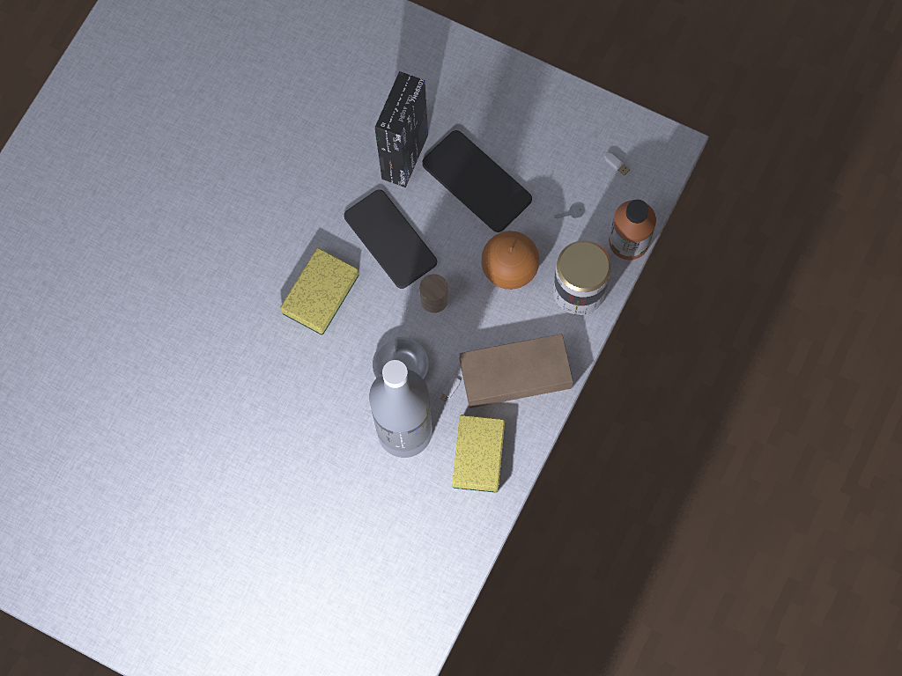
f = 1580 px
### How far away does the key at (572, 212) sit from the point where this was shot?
The key at (572, 212) lies at roughly 7.4ft from the camera.

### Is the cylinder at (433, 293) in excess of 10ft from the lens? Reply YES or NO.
NO

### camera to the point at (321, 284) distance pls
Measured from the camera, the point at (321, 284) is 7.3ft away.

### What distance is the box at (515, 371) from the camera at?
The range from the camera to the box at (515, 371) is 7.1ft.

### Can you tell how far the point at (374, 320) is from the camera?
The depth of the point at (374, 320) is 7.3ft.

